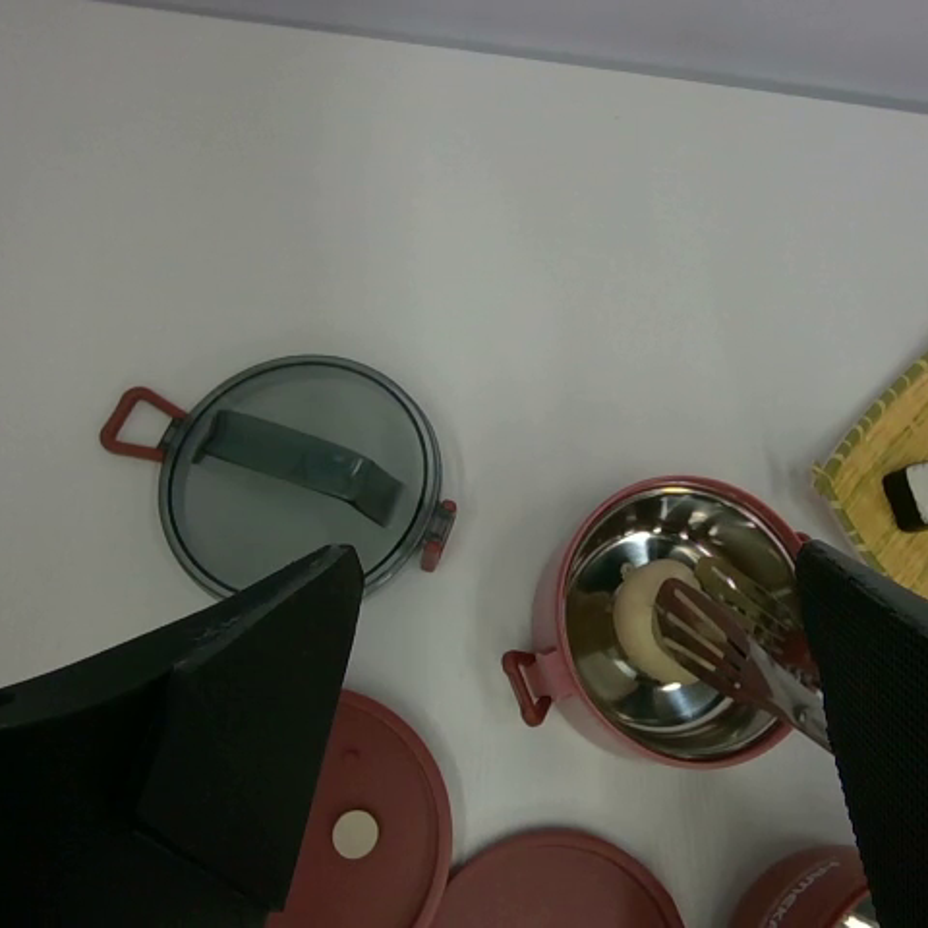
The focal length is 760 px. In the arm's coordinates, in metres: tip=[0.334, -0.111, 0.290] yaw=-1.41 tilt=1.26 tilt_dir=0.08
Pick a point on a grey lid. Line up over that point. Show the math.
Grey lid: at (310, 453)
Where the gripper would land: (452, 687)
Gap right in the picture ≈ -0.078 m
Gap up in the picture ≈ 0.099 m
Picture right, in the arm's axes = (cos(yaw), sin(yaw)) = (cos(-1.41), sin(-1.41)) = (0.160, -0.987)
Picture up, in the arm's axes = (-sin(yaw), cos(yaw)) = (0.987, 0.160)
Move = gap right × picture right + gap up × picture up = -0.078 × (0.160, -0.987) + 0.099 × (0.987, 0.160) = (0.085, 0.093) m
New position = tip + move = (0.334, -0.111) + (0.085, 0.093) = (0.419, -0.018) m
Distance to move = √(0.085² + 0.093²) = 0.126 m
Lined up already (within 0.02 m)? 0.126 ≥ 0.02, so no
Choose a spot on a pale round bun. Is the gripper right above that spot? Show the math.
Pale round bun: at (637, 627)
Where the gripper would land: (452, 687)
Gap right in the picture ≈ 0.081 m
Gap up in the picture ≈ 0.023 m
Picture right, in the arm's axes = (cos(yaw), sin(yaw)) = (cos(-1.41), sin(-1.41)) = (0.160, -0.987)
Picture up, in the arm's axes = (-sin(yaw), cos(yaw)) = (0.987, 0.160)
Move = gap right × picture right + gap up × picture up = 0.081 × (0.160, -0.987) + 0.023 × (0.987, 0.160) = (0.036, -0.076) m
New position = tip + move = (0.334, -0.111) + (0.036, -0.076) = (0.370, -0.187) m
Distance to move = √(0.036² + (-0.076)²) = 0.084 m
Lined up (within 0.02 m)? 0.084 ≥ 0.02, so no
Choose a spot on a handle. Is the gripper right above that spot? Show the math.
Handle: at (138, 395)
Where the gripper would land: (452, 687)
Gap right in the picture ≈ -0.180 m
Gap up in the picture ≈ 0.148 m
Picture right, in the arm's axes = (cos(yaw), sin(yaw)) = (cos(-1.41), sin(-1.41)) = (0.160, -0.987)
Picture up, in the arm's axes = (-sin(yaw), cos(yaw)) = (0.987, 0.160)
Move = gap right × picture right + gap up × picture up = -0.180 × (0.160, -0.987) + 0.148 × (0.987, 0.160) = (0.117, 0.201) m
New position = tip + move = (0.334, -0.111) + (0.117, 0.201) = (0.451, 0.090) m
Distance to move = √(0.117² + 0.201²) = 0.233 m
Lined up (within 0.02 m)? 0.233 ≥ 0.02, so no
